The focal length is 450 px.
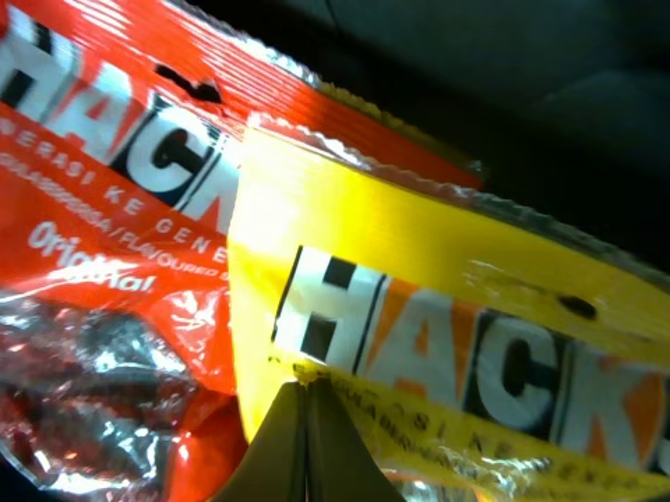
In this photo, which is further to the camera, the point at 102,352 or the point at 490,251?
the point at 102,352

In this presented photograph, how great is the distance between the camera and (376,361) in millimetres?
86

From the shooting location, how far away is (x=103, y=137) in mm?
92

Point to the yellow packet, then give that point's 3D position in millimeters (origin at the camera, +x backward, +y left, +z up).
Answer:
[486, 321], at (-86, -28, -13)

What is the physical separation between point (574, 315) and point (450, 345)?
0.93 inches

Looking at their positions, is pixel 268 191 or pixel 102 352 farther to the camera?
pixel 102 352

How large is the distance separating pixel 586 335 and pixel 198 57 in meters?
0.091

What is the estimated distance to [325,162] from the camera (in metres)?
0.081

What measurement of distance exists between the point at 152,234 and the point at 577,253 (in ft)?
0.272

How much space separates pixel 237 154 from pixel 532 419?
7.7 cm

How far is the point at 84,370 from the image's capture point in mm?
111

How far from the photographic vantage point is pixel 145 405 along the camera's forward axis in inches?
4.49

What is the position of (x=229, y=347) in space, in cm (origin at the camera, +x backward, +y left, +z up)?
(-10.4, 2.4, -2.2)

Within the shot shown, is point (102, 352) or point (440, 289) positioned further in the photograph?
point (102, 352)

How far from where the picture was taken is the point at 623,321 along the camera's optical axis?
0.087 metres

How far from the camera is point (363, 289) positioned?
85 millimetres

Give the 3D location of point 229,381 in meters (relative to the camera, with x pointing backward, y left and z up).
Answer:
(-0.106, 0.025, -0.031)

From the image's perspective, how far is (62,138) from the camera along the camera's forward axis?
92 millimetres
